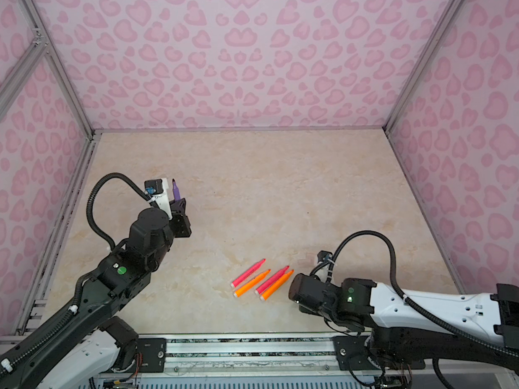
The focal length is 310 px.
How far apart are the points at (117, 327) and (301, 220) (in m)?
0.59
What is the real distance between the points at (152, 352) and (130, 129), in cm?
80.0
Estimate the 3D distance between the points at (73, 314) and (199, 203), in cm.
57.1
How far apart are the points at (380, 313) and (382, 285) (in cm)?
5.0
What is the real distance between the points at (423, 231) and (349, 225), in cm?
22.8
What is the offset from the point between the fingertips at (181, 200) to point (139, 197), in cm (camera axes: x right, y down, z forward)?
-6.4, -2.7, -14.5
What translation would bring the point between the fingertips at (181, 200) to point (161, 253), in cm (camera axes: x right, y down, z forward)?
-1.7, 8.2, -16.3
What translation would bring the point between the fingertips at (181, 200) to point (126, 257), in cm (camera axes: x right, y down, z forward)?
-7.9, 8.4, -18.4
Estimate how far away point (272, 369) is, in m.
0.73
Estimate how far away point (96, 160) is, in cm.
115.3
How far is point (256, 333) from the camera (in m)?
0.78
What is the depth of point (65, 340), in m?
0.46
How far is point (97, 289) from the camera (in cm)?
52.4
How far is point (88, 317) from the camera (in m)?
0.49
